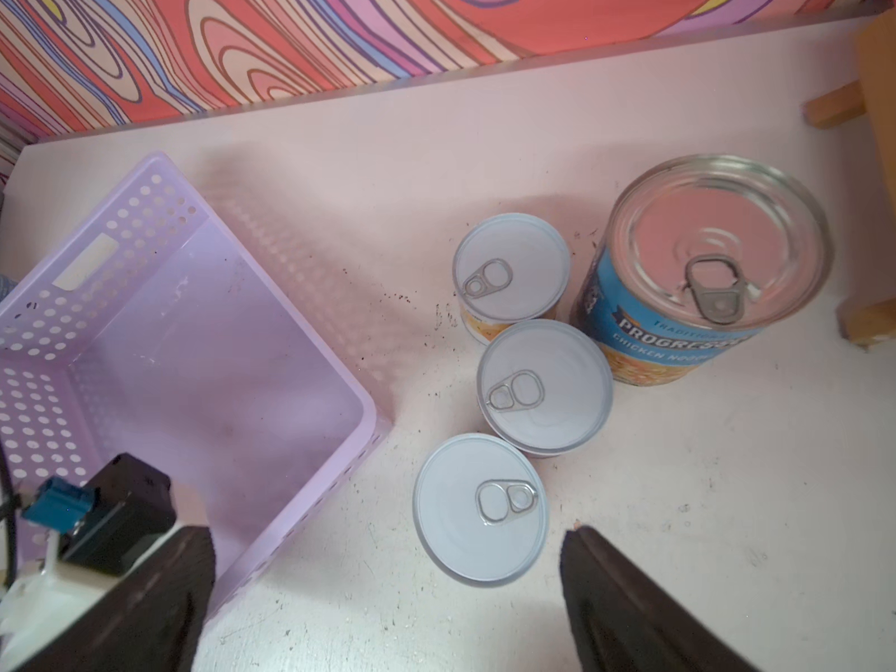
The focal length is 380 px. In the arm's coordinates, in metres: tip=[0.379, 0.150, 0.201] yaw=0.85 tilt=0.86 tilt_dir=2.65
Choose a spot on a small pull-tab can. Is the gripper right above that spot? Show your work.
Small pull-tab can: pixel (487, 509)
Where the gripper would land: (454, 516)
Offset right in the picture ~ 0.019 m
Offset up in the picture ~ 0.004 m
Picture right, in the arm's axes = (cos(yaw), sin(yaw)) = (cos(0.85), sin(0.85)) = (0.660, 0.751)
Picture up, in the arm's axes = (-sin(yaw), cos(yaw)) = (-0.751, 0.660)
Move = offset right * picture right + offset up * picture up = 0.019 * (0.660, 0.751) + 0.004 * (-0.751, 0.660) = (0.010, 0.017) m
Goal = tip + move = (0.379, 0.150) + (0.010, 0.017) = (0.389, 0.167) m
Length of the move = sqrt(0.010**2 + 0.017**2) = 0.01972 m
Lined up (within 0.02 m)? 0.01972 < 0.02, so yes
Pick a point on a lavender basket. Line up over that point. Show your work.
Lavender basket: pixel (200, 349)
Where the gripper would land: (454, 516)
Offset right in the picture ~ -0.253 m
Offset up in the picture ~ 0.135 m
Picture right, in the arm's axes = (cos(yaw), sin(yaw)) = (cos(0.85), sin(0.85)) = (0.660, 0.751)
Picture up, in the arm's axes = (-sin(yaw), cos(yaw)) = (-0.751, 0.660)
Move = offset right * picture right + offset up * picture up = -0.253 * (0.660, 0.751) + 0.135 * (-0.751, 0.660) = (-0.268, -0.101) m
Goal = tip + move = (0.379, 0.150) + (-0.268, -0.101) = (0.111, 0.049) m
Length of the move = sqrt((-0.268)**2 + (-0.101)**2) = 0.286 m
Lined up to begin with (within 0.02 m)? 0.286 >= 0.02, so no
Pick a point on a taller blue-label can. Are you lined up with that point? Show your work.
Taller blue-label can: pixel (700, 273)
Where the gripper would land: (454, 516)
Offset right in the picture ~ 0.127 m
Offset up in the picture ~ 0.104 m
Picture right, in the arm's axes = (cos(yaw), sin(yaw)) = (cos(0.85), sin(0.85)) = (0.660, 0.751)
Picture up, in the arm's axes = (-sin(yaw), cos(yaw)) = (-0.751, 0.660)
Move = offset right * picture right + offset up * picture up = 0.127 * (0.660, 0.751) + 0.104 * (-0.751, 0.660) = (0.006, 0.164) m
Goal = tip + move = (0.379, 0.150) + (0.006, 0.164) = (0.385, 0.314) m
Length of the move = sqrt(0.006**2 + 0.164**2) = 0.164 m
Lined up (within 0.02 m)? 0.164 >= 0.02, so no
